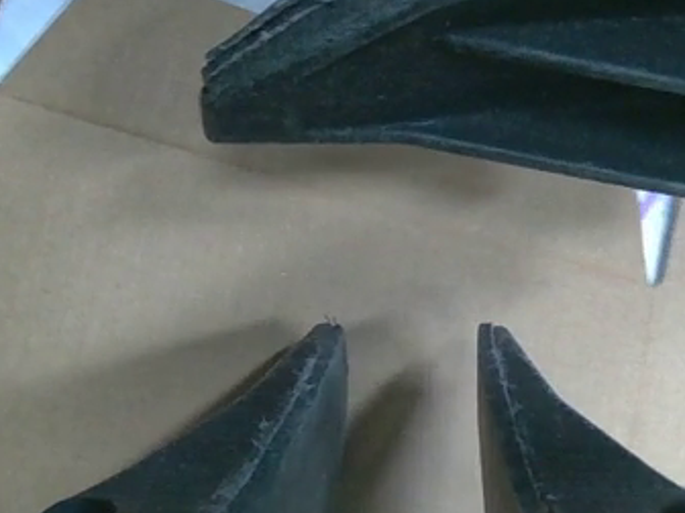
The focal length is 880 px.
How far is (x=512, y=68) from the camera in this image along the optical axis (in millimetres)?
121

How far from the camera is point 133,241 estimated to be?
15.4 cm

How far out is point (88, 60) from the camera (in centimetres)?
15.6

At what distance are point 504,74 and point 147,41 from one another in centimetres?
6.9

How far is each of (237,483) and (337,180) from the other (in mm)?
89

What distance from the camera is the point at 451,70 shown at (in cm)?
11.8

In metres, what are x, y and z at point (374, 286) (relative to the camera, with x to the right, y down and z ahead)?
(0.006, 0.005, 0.164)

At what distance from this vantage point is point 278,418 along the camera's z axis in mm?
102

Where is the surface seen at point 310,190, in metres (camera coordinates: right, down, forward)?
(-0.005, -0.012, 0.163)

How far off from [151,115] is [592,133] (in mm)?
76

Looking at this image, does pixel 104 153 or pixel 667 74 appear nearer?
pixel 667 74

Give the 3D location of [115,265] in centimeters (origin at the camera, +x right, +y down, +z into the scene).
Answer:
(-3.7, 0.1, 15.3)

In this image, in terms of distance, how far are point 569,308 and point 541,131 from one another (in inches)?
2.24

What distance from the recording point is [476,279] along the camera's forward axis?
0.170m

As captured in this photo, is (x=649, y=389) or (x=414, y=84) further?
(x=649, y=389)

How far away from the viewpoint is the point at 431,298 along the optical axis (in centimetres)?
16.7

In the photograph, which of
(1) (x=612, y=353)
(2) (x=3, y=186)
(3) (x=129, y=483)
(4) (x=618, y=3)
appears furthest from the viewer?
(1) (x=612, y=353)

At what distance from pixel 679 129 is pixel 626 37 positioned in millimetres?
26

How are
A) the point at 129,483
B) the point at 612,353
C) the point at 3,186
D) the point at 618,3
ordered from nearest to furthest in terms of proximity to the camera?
the point at 129,483
the point at 618,3
the point at 3,186
the point at 612,353

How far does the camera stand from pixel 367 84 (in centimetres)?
11.8

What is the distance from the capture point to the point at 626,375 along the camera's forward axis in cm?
17.6

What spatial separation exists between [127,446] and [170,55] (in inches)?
2.65

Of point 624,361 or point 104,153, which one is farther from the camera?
point 624,361
